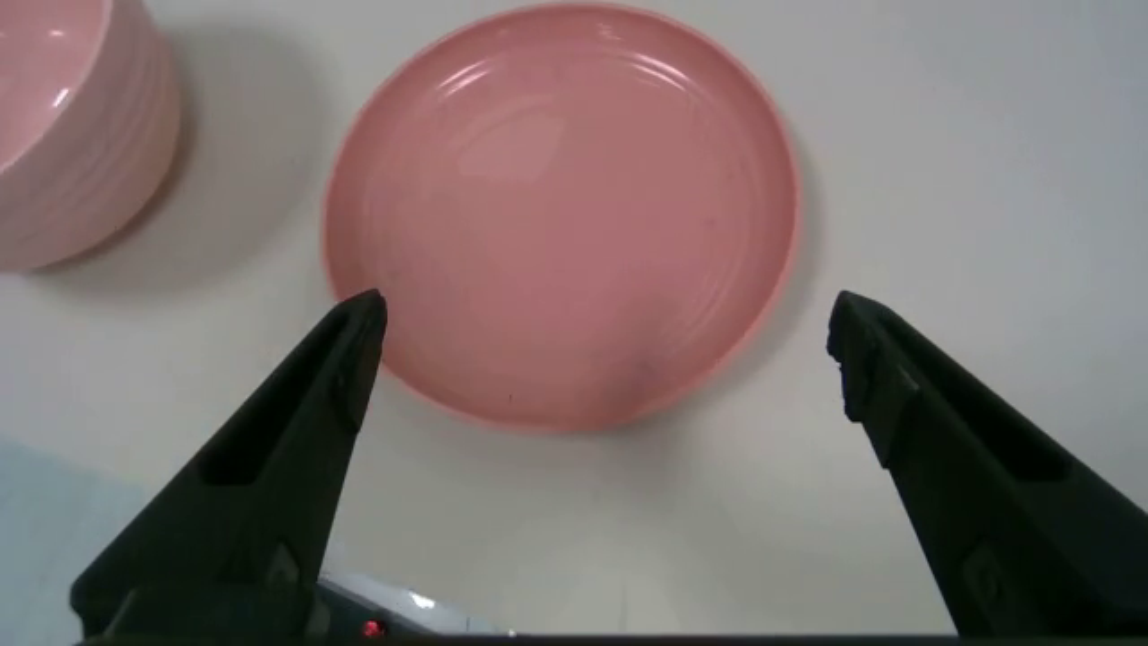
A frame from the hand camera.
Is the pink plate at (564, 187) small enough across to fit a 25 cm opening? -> Yep
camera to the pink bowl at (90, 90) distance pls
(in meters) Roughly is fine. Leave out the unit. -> 0.19
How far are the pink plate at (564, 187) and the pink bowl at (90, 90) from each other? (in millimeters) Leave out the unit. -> 160
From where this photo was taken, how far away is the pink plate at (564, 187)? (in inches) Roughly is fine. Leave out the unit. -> 9
